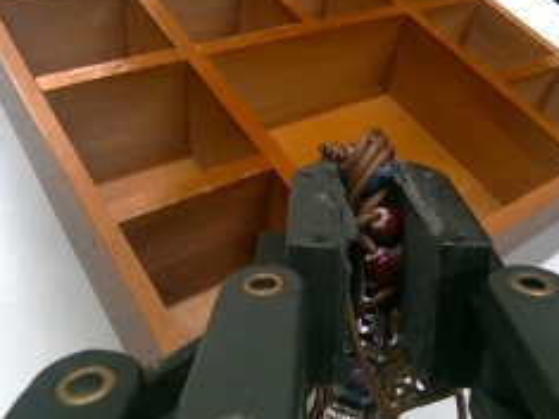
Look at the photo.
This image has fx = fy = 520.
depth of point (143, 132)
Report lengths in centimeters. 22.3 cm, roughly.
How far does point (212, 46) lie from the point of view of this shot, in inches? Estimated at 8.5 in.
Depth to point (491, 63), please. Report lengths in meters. It's 0.303 m away.
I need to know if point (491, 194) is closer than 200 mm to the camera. No.
